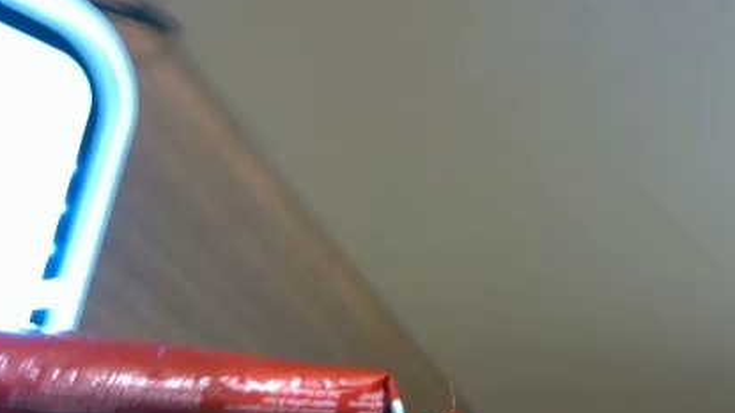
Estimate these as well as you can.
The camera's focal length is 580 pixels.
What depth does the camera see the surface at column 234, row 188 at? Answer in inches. 12.1 in
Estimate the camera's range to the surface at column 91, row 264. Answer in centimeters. 22.9 cm
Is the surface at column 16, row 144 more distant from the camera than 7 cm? yes
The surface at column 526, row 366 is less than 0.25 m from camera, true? no
